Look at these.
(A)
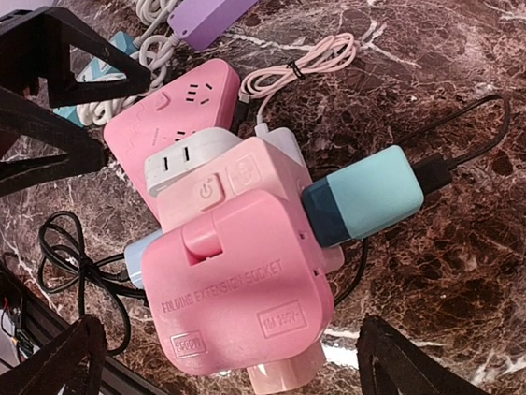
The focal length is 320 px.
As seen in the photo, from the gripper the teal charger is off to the right.
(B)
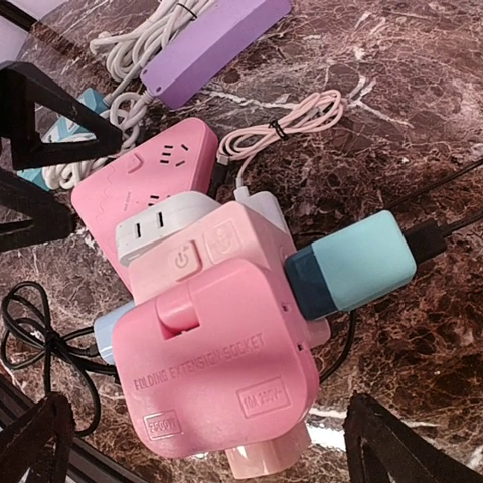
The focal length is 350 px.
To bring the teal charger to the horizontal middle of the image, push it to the left.
